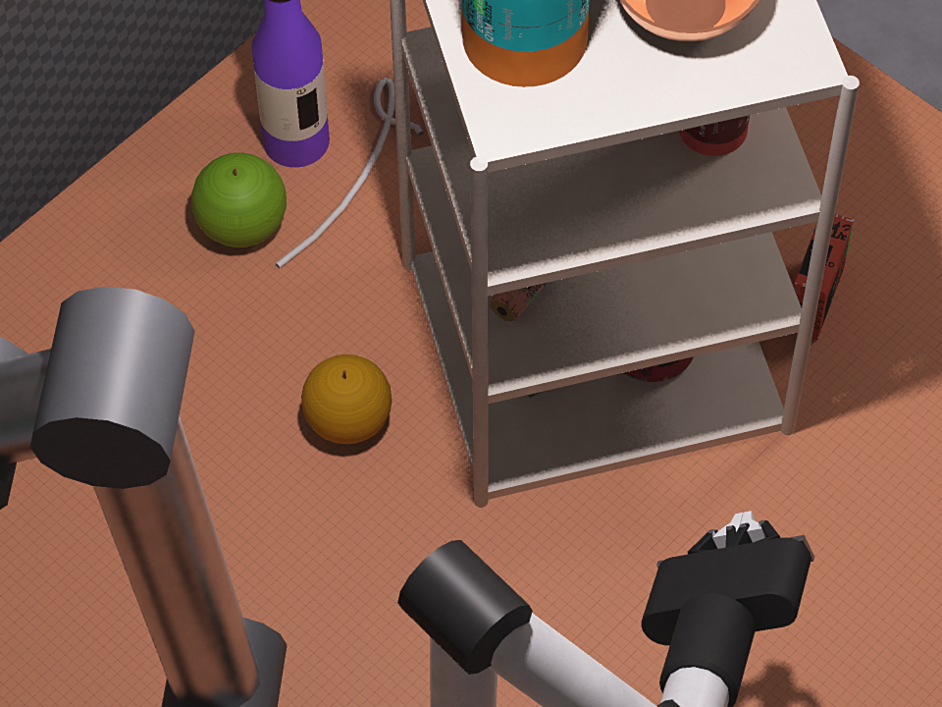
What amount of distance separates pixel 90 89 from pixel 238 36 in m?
0.210

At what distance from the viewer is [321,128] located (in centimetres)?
244.7

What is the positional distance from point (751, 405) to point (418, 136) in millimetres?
403

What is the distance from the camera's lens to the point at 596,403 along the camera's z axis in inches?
91.77

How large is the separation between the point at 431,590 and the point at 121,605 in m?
0.588

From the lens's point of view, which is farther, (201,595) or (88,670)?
(88,670)

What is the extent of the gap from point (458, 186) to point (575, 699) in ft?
1.506

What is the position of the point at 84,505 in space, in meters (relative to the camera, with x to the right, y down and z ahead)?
(-0.320, 0.125, 2.297)

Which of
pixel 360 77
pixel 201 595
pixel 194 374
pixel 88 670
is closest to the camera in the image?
pixel 201 595

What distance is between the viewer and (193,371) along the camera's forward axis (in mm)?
2364

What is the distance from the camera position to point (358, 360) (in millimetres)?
2294

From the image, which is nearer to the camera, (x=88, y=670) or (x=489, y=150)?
(x=489, y=150)

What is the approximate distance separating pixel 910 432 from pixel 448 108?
51.1 cm

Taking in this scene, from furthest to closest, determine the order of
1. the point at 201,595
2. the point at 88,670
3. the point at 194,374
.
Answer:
the point at 194,374
the point at 88,670
the point at 201,595

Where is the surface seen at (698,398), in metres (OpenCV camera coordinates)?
(0.191, 0.038, 2.333)

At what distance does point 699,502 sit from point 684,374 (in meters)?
0.117

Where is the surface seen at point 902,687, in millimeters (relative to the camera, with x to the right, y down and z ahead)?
(343, 266, 2206)

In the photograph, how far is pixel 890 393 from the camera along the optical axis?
92.47 inches

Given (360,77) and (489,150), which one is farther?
(360,77)

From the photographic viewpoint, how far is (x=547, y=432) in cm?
231.6

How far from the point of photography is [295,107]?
240.0 centimetres

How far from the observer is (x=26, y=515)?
2.292 m

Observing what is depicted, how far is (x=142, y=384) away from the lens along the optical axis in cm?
160.5
